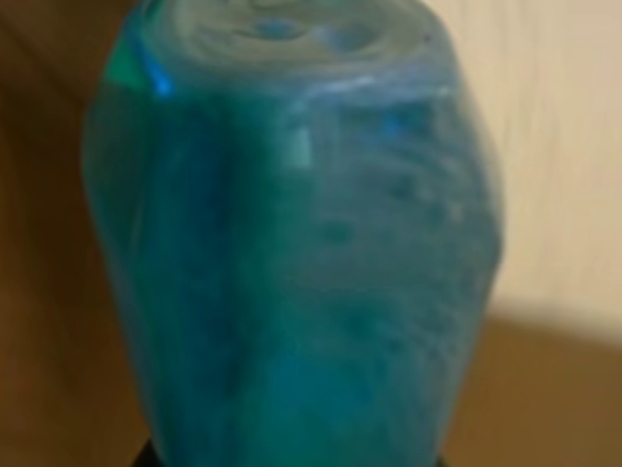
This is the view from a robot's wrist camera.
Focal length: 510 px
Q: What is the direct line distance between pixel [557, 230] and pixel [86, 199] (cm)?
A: 40.1
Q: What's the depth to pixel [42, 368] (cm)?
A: 24.0
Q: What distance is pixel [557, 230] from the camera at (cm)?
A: 46.9
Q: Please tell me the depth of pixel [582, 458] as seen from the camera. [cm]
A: 60.1
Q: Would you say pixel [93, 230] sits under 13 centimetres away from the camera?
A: No
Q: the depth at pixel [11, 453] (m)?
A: 0.233
